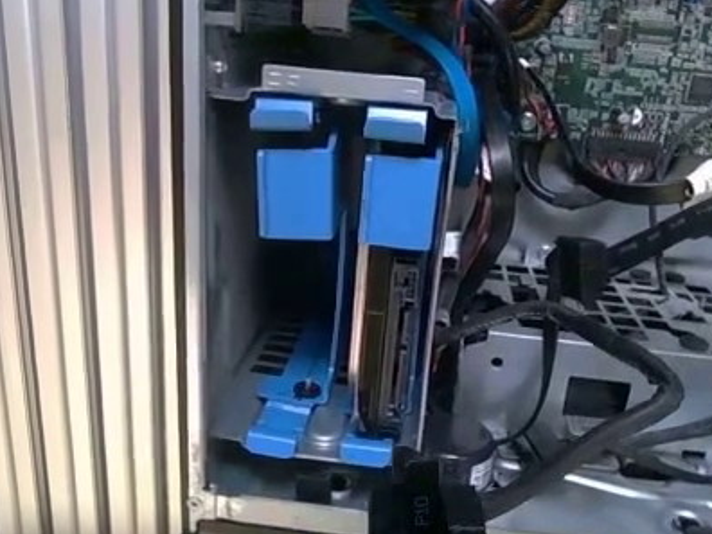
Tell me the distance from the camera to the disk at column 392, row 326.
about 21.8 cm
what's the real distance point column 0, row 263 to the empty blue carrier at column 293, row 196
about 26.1 cm
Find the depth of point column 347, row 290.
about 25.0 cm
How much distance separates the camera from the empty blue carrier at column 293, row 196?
about 20.3 cm
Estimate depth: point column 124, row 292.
about 39.5 cm
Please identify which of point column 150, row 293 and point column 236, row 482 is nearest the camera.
point column 236, row 482
